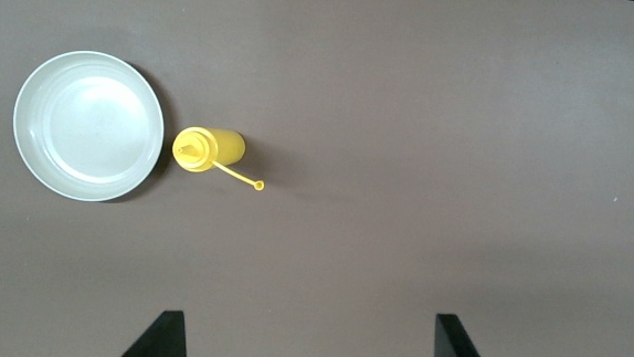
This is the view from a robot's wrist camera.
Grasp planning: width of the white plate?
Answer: 7.8 inches
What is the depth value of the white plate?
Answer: 22.8 inches
